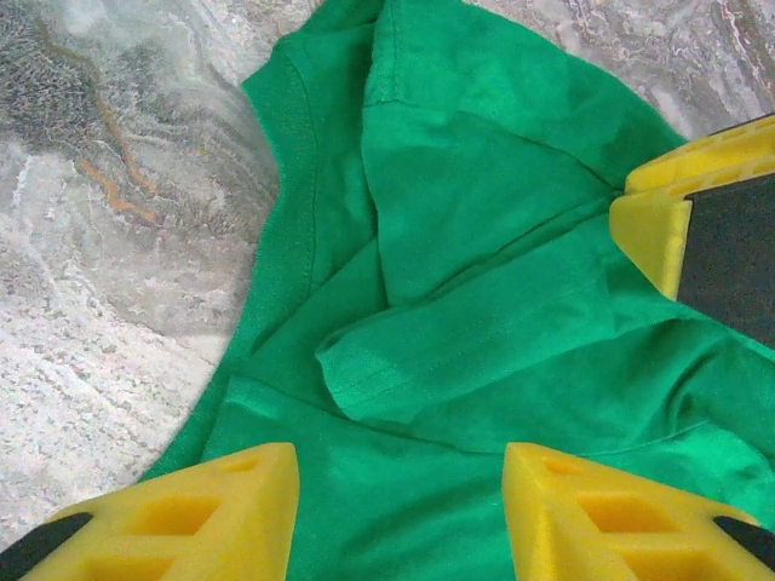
Give the straight-line distance between the green cloth at (448,309) and the tool tip. Give it in centimeters. Roughly is fine. Number only. -> 8
